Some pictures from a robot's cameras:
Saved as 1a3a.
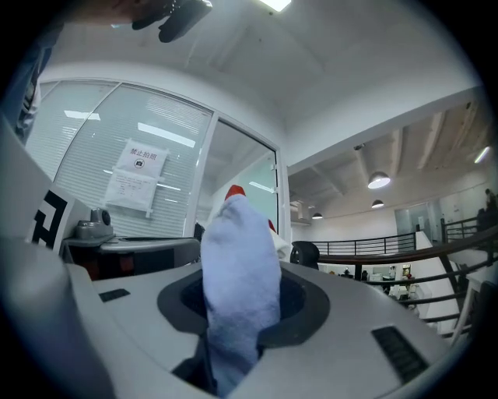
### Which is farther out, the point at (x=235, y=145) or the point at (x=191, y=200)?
The point at (x=235, y=145)

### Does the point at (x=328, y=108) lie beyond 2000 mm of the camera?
Nope

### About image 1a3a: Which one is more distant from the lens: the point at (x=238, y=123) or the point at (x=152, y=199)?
The point at (x=238, y=123)

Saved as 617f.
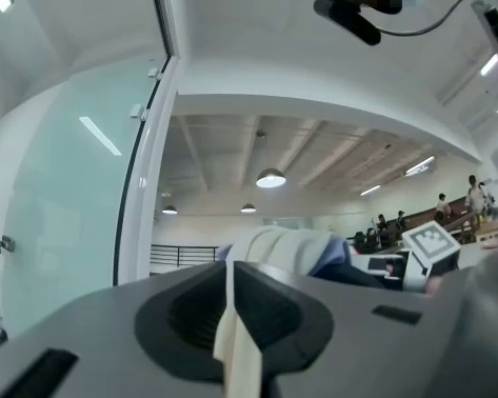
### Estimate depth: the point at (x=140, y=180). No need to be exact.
About 554 mm

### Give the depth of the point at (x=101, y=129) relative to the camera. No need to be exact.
About 539 mm

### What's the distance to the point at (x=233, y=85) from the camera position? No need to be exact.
About 991 mm

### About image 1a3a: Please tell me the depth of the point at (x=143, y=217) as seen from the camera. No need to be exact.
About 578 mm

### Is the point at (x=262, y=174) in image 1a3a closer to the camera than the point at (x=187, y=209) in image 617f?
Yep

